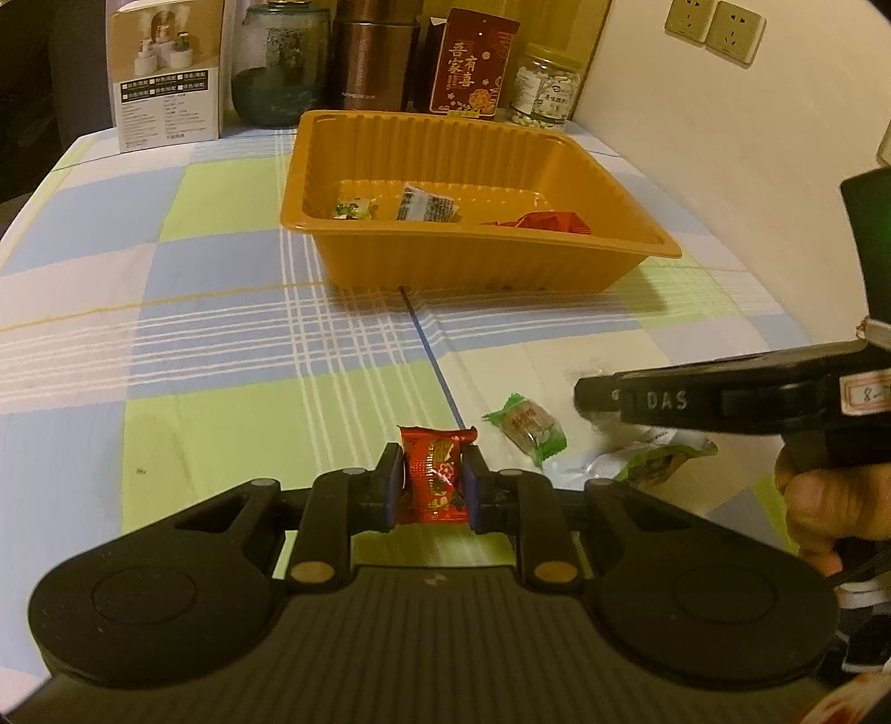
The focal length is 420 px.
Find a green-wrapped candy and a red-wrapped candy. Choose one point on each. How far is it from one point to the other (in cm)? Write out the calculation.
Green-wrapped candy: at (527, 427), depth ≈ 20.2 cm
Red-wrapped candy: at (435, 474), depth ≈ 14.3 cm
Gap across the image ≈ 4.6 cm
Depth gap = 20.2 - 14.3 = 5.9 cm
Straight-line distance = √(gap across the image² + depth gap²) = √(4.6² + 5.9²) = 7.5 cm
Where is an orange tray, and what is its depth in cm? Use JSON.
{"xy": [468, 262], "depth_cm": 25.4}
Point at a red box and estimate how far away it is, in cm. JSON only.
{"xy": [474, 64], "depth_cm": 46.9}
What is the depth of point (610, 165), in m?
0.553
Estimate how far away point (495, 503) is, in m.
0.097
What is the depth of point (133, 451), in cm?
16.2
